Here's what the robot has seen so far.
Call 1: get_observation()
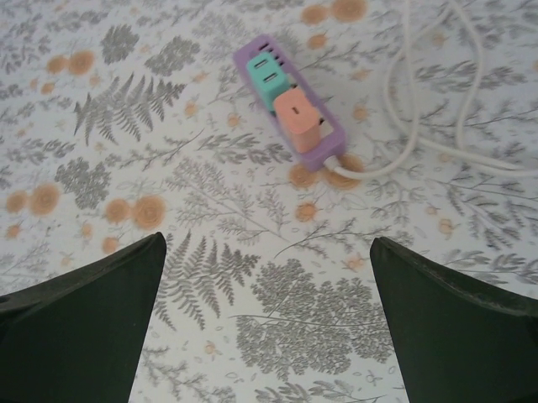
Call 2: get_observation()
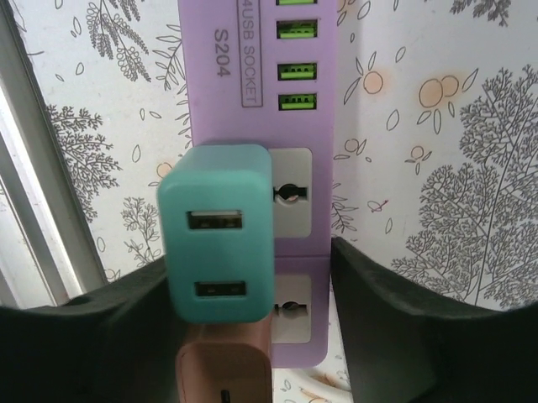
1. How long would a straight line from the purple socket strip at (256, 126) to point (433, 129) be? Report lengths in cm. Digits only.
8.0
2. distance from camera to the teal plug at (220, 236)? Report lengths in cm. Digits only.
7.4
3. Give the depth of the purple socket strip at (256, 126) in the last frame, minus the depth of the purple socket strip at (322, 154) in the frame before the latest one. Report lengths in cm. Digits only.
-20.3
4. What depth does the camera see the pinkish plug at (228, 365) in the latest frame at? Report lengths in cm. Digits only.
9.0
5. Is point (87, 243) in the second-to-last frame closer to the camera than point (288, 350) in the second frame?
no
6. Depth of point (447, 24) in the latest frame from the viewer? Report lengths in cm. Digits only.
12.6
